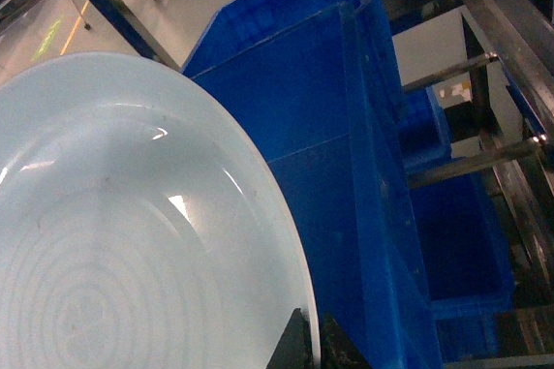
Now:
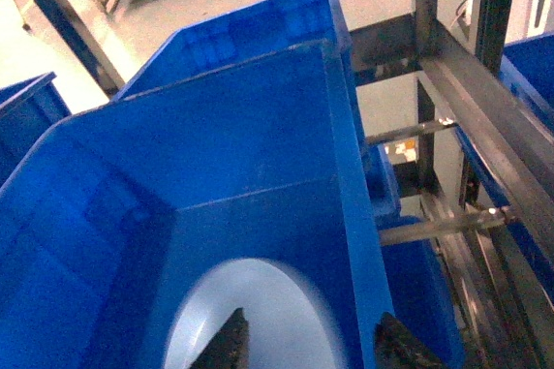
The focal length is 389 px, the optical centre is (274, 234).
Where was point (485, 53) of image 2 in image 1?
out of view
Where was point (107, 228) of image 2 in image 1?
hidden
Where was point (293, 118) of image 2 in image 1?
[324, 78]
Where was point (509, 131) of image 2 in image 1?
[547, 56]
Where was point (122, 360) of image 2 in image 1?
hidden
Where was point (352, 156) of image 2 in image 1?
[360, 106]
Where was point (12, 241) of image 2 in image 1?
hidden
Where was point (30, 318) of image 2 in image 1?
hidden
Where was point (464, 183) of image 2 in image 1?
[523, 118]
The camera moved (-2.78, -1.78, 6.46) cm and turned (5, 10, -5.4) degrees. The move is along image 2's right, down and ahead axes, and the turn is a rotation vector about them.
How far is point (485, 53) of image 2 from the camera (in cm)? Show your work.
Same point in image 1: out of view, so can't triangulate
Depth ≈ 73.5 cm
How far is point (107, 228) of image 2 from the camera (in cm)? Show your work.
Same point in image 1: hidden, so can't triangulate
Depth ≈ 48.4 cm
